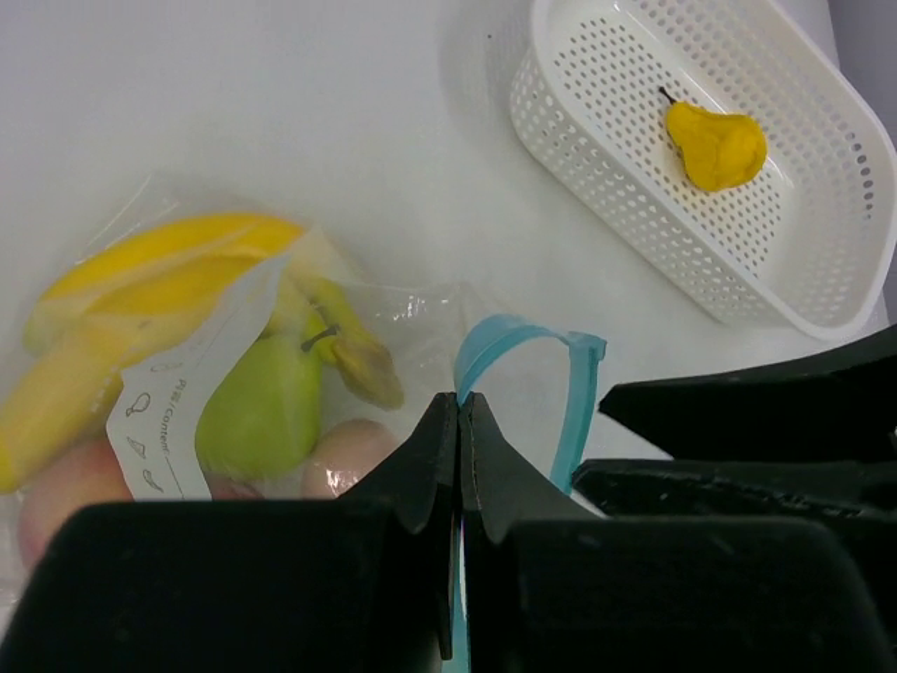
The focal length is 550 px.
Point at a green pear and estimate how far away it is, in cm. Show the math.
Pixel: (259, 421)
Edges: (227, 476), (310, 348)
Span in pixels = √((310 - 227)² + (476 - 348)²) = 153 px
Physical span ≈ 7.0 cm
Distance from the camera = focal length × physical span / span in pixels = 550 × 7.0 / 153 = 25.2 cm
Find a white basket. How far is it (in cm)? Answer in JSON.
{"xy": [789, 248], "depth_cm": 51.9}
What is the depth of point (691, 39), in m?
0.489
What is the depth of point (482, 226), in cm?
40.2
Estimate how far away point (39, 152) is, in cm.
30.2
